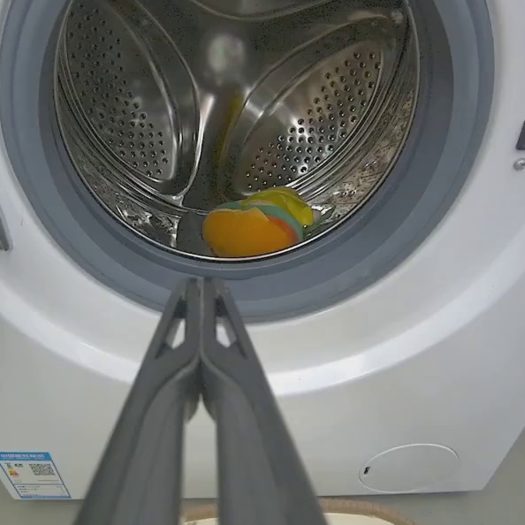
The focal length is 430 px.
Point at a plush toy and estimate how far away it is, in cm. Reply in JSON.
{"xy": [254, 226], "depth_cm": 58.1}
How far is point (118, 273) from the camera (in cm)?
37.5
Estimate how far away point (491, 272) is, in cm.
35.8
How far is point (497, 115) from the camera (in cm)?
29.2
